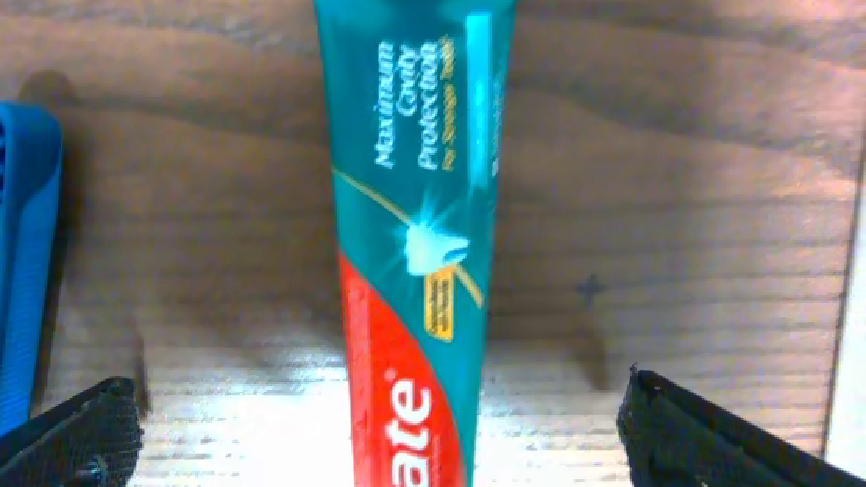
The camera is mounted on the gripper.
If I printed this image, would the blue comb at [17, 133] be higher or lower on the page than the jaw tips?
higher
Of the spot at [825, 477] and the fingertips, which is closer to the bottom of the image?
the spot at [825, 477]
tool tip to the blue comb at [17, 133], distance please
74 mm
